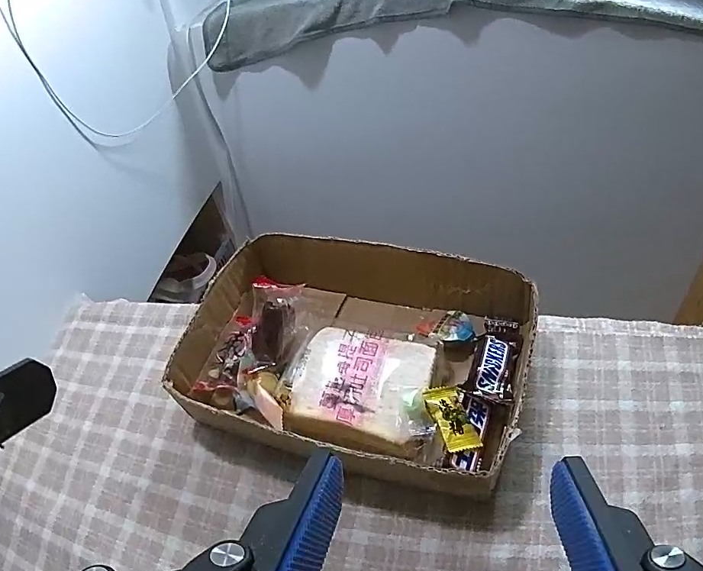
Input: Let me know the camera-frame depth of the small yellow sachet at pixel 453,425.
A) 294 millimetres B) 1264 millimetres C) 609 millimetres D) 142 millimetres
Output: A
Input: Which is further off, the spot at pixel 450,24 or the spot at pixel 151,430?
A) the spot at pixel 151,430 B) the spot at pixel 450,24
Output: B
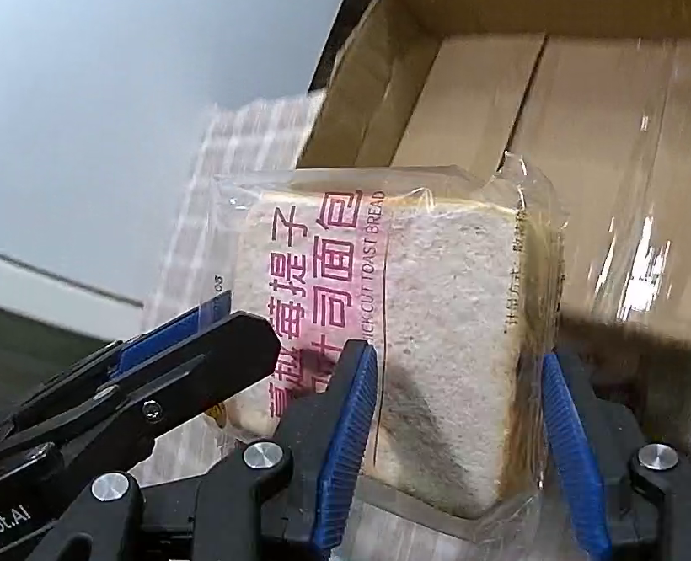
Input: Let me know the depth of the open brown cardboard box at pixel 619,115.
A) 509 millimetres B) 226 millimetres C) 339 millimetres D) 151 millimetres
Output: B
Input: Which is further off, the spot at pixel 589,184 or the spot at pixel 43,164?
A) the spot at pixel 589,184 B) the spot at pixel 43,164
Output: B
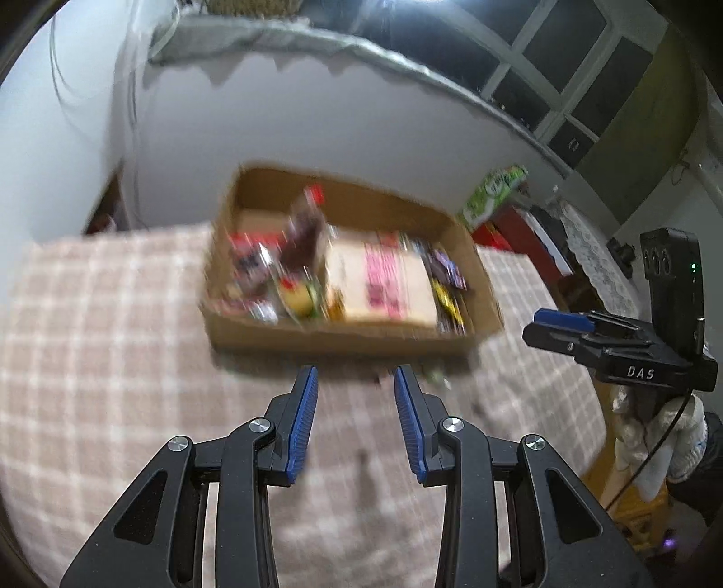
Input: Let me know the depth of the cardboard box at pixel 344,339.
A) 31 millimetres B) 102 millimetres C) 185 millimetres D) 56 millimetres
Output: C
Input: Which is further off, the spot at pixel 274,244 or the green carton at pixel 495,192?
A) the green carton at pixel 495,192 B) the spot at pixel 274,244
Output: A
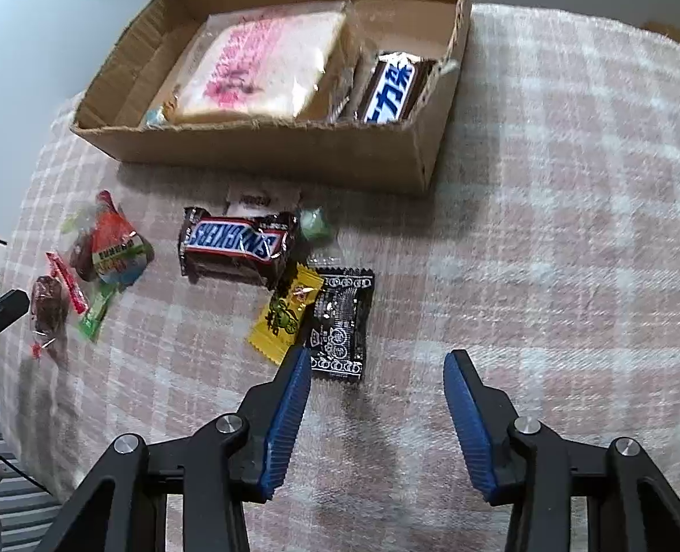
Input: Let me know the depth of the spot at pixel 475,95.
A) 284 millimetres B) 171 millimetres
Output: B
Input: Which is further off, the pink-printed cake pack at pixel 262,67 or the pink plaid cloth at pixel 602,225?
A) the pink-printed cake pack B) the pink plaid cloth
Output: A
